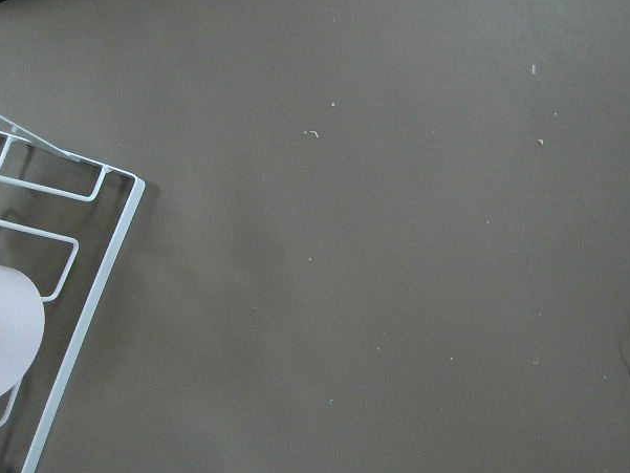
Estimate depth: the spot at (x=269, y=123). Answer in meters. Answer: Estimated at 0.354 m.
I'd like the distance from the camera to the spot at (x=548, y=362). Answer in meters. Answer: About 0.316 m from the camera.
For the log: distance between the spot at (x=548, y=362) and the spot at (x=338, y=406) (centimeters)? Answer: Approximately 14.0 cm.
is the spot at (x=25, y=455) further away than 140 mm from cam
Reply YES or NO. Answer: YES
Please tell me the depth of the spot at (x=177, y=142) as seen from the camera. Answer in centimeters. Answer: Estimated at 35.6 cm.
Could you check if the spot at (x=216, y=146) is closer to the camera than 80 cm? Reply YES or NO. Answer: YES
